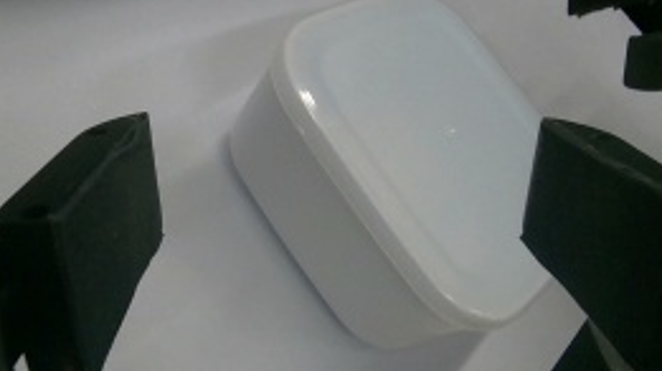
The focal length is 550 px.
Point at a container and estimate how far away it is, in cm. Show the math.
Pixel: (404, 153)
Edges: (297, 24), (511, 317)
Apparent size = sqrt((511 - 297)^2 + (317 - 24)^2) = 363 px
Physical size: about 11.7 cm
Distance = focal length * physical size / apparent size = 550 * 11.7 / 363 = 17.7 cm
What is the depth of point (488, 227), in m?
0.19
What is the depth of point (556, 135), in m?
0.10
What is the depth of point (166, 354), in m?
0.18
